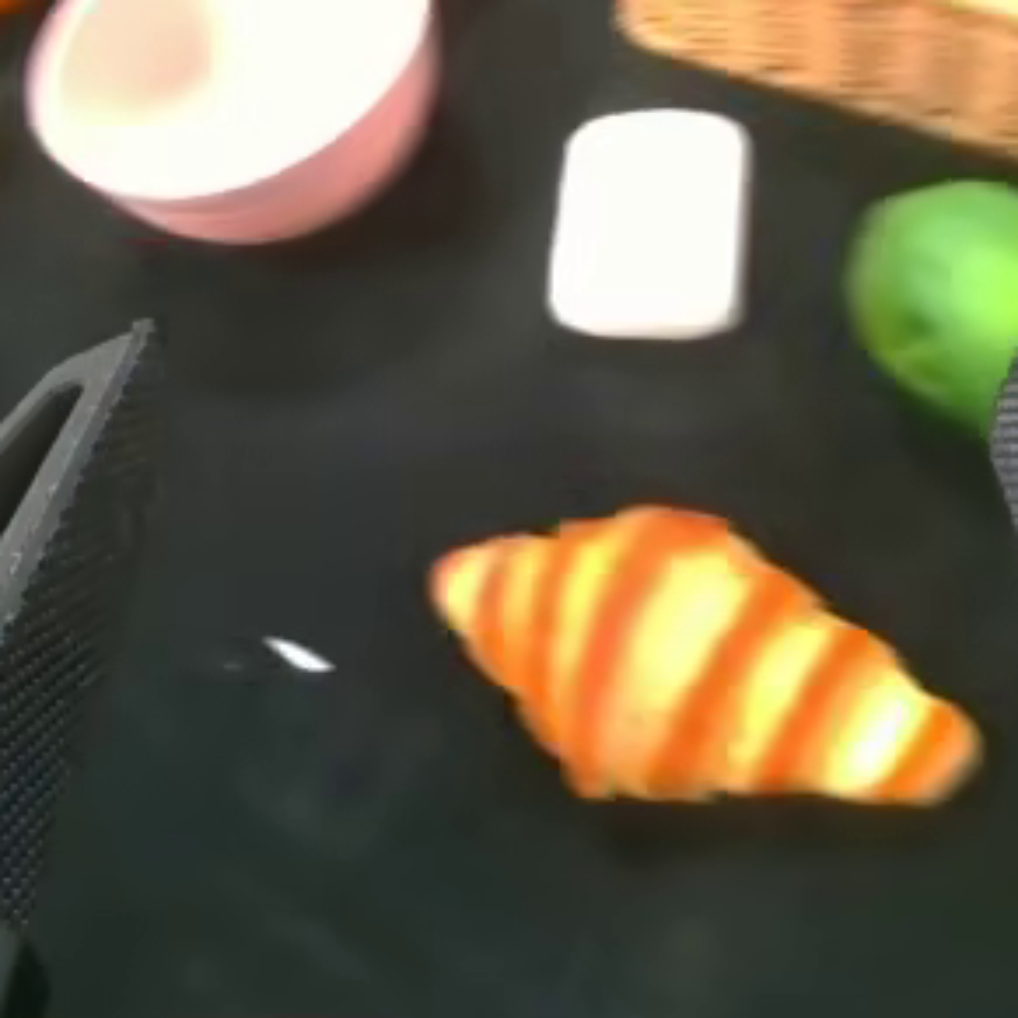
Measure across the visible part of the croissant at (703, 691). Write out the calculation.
Real size: about 7.9 cm
Endpoints: (702, 800), (707, 517)
Apparent size = sqrt((707 - 702)^2 + (800 - 517)^2) = 283 px
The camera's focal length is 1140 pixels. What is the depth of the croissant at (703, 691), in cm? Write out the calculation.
Depth = focal length * real size / apparent size = 1140 * 7.9 / 283 = 31.8 cm
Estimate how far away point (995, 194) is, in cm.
32.6
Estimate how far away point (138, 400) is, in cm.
11.3
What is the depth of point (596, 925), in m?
0.32
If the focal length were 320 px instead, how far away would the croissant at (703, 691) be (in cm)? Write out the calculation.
Depth = focal length * real size / apparent size = 320 * 7.9 / 283 = 8.9 cm
